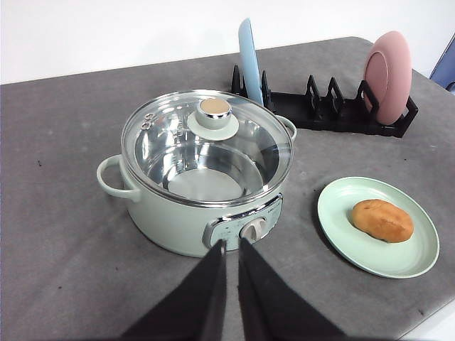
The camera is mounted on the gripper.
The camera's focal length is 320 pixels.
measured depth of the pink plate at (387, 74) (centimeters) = 65.9
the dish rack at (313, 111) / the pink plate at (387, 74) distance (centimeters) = 16.8
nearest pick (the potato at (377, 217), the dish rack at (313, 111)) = potato
